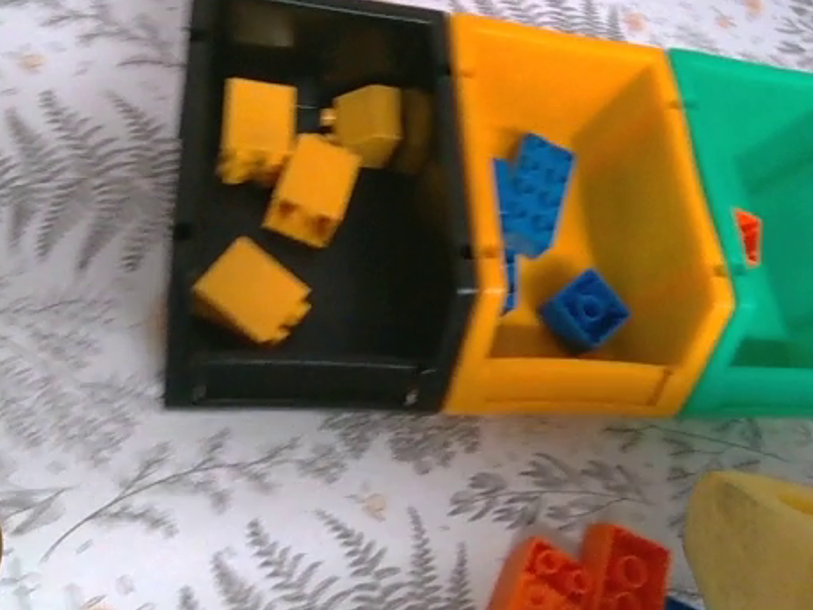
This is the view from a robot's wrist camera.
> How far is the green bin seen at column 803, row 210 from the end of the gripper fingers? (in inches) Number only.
16.1
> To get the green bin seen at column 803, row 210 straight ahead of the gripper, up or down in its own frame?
down
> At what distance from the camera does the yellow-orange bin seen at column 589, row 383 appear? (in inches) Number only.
12.3
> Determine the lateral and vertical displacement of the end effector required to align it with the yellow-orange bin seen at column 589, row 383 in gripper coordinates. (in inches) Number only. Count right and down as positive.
(4.6, 4.6)
